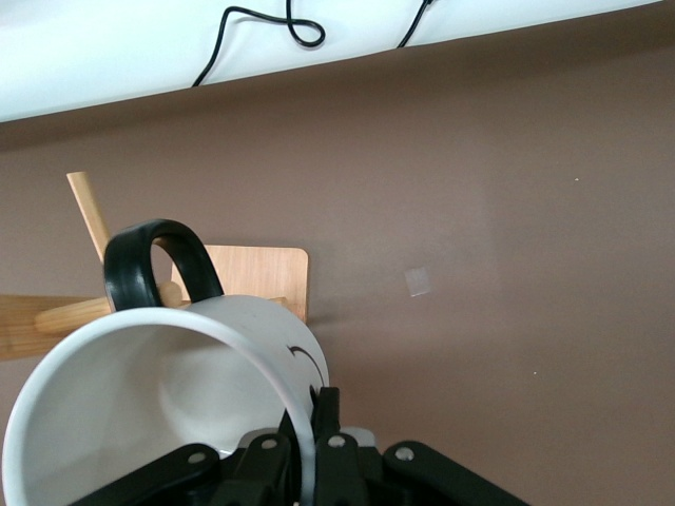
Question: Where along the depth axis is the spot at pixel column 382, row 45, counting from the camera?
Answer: 50.6 centimeters or so.

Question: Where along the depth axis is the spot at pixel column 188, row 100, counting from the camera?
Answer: 50.9 centimeters or so.

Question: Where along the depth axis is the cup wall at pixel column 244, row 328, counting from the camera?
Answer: 12.7 centimeters or so.

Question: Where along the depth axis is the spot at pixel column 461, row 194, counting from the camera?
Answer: 47.2 centimeters or so.

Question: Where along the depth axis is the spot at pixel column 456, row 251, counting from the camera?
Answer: 46.5 centimeters or so.

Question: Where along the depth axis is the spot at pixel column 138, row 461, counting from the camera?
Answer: 15.9 centimeters or so.

